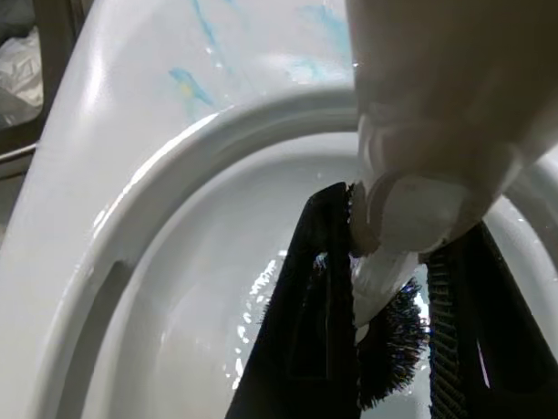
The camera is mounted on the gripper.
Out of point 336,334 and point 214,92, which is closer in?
point 336,334
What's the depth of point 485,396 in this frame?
7.8 cm
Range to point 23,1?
58.0 cm
